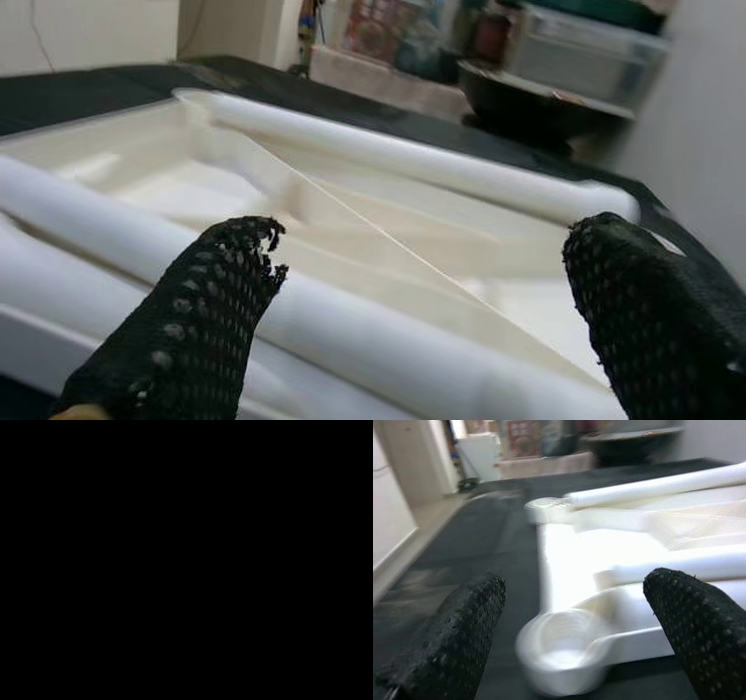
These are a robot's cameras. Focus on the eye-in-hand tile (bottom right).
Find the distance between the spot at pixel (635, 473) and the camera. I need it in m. About 0.746 metres.
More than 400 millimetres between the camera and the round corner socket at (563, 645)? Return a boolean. False
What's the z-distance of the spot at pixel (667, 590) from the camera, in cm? About 8.6 centimetres.
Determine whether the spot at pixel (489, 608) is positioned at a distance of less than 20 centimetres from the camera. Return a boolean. True
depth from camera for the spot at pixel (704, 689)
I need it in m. About 0.067 metres.
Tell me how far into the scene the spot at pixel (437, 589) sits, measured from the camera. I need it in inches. About 11.4 inches.
